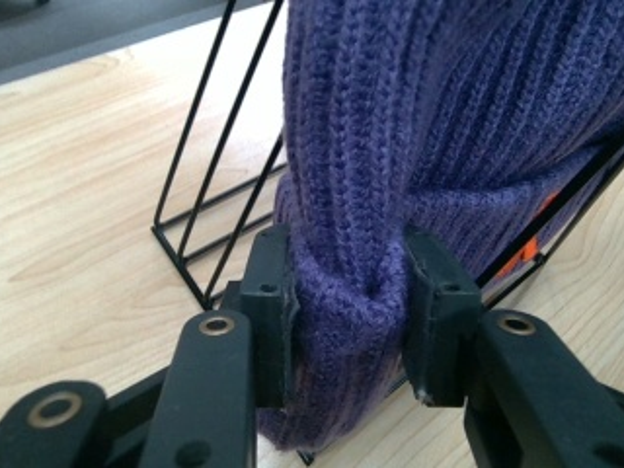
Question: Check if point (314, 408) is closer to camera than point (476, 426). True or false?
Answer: False

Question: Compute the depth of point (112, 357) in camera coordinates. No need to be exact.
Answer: 21 centimeters

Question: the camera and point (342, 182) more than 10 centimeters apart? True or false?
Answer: False

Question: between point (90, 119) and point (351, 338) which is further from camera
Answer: Point (90, 119)

